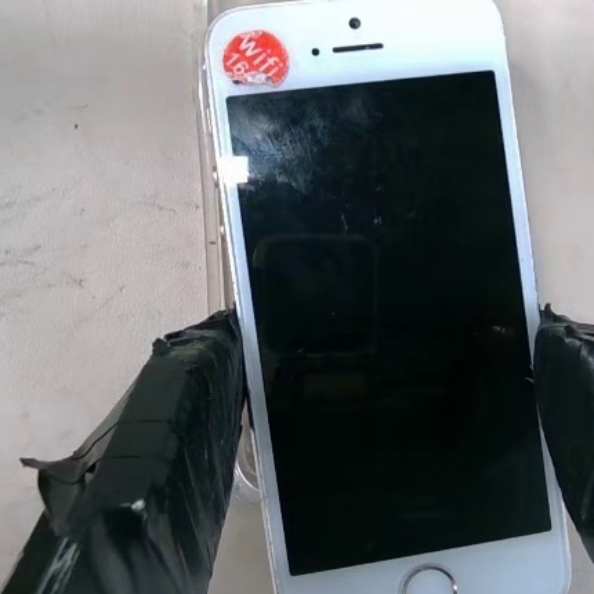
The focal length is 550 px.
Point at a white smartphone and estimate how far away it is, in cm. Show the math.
Location: (380, 308)
Opposite edges: (242, 332), (536, 293)
Span in pixels = √((536 - 242)² + (332 - 293)²) = 297 px
Actual span ≈ 5.3 cm
Depth = focal length · actual span / span in pixels = 550 · 5.3 / 297 = 9.8 cm
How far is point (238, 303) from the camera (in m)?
0.096
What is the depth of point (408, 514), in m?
0.095
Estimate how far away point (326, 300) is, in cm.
9.6
